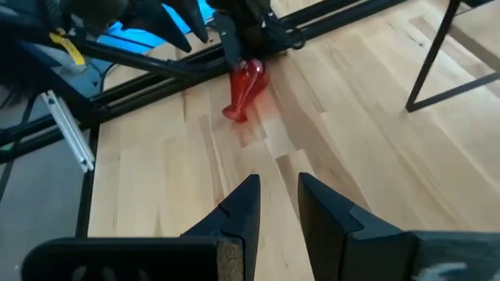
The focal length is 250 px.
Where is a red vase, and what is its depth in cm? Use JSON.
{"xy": [248, 76], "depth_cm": 42.8}
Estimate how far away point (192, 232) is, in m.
0.061
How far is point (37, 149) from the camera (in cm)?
53.4
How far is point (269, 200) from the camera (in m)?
0.348
